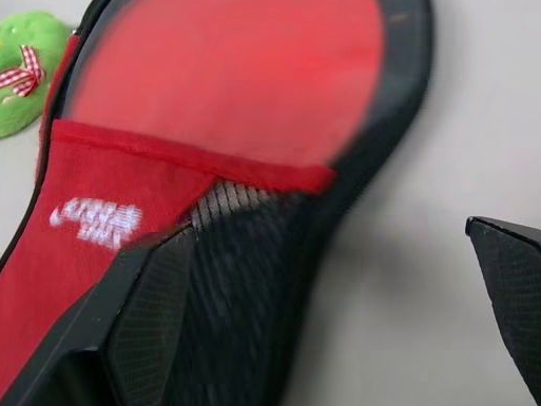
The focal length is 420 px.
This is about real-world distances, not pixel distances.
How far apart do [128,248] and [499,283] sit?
7.7 centimetres

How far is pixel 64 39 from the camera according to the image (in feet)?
0.789

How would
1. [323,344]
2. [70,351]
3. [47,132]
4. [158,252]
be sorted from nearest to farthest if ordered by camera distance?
[70,351] < [158,252] < [323,344] < [47,132]

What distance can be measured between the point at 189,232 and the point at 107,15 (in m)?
0.191

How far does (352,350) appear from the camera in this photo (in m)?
0.140

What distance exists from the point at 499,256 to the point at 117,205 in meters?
0.137

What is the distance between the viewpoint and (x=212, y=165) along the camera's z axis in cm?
16.6

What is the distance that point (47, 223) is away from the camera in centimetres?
17.3

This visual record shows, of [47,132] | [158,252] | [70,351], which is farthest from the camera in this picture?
[47,132]

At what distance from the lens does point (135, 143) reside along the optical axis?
0.179 m

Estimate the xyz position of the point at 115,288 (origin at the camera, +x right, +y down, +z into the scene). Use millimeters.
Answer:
(-25, 14, 68)

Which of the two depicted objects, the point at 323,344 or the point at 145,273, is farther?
the point at 323,344

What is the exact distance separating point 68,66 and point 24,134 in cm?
4.7

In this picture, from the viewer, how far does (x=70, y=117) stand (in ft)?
0.672

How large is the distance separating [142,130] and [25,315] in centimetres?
9.0

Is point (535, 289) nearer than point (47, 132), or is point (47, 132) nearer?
point (535, 289)

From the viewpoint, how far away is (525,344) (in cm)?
7.7

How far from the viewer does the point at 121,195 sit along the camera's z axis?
0.170 m

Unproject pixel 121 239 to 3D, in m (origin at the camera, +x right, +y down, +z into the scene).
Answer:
(-0.056, 0.014, 0.161)

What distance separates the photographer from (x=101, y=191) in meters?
0.173

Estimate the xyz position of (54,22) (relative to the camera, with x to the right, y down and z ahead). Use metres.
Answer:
(-0.124, -0.104, 0.242)

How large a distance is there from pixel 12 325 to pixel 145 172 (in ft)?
0.250

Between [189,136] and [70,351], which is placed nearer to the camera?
[70,351]
